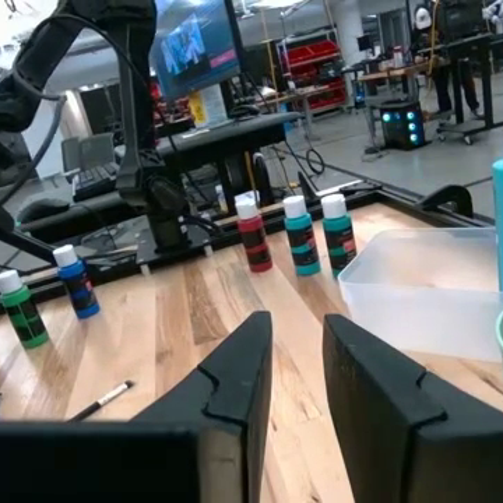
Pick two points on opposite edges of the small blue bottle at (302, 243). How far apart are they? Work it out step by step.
Physical size ~ 10.3 cm
Edges: (293, 195), (308, 274)
Size in pixels = sqrt((308 - 293)**2 + (274 - 195)**2) = 80 px
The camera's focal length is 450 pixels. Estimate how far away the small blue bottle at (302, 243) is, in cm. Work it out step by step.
Distance = focal length * physical size / size in pixels = 450 * 10.3 / 80 = 57.9 cm
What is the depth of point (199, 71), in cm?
120.1
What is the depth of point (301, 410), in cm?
35.9
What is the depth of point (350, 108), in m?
5.109
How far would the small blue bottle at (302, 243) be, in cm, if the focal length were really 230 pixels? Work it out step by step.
Distance = focal length * physical size / size in pixels = 230 * 10.3 / 80 = 29.6 cm
